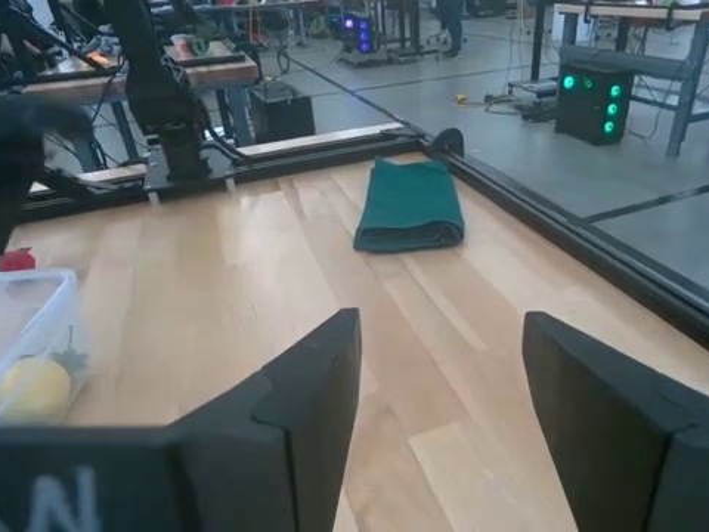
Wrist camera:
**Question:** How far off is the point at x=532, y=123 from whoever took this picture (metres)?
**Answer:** 3.517 metres

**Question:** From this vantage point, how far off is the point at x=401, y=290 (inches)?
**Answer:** 18.0 inches

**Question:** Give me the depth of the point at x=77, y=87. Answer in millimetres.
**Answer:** 1723 millimetres

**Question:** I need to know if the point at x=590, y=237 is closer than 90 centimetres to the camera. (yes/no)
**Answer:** Yes

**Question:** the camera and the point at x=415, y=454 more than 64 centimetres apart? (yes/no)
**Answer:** No

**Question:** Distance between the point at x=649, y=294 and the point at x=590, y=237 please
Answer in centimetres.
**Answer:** 10.3 centimetres

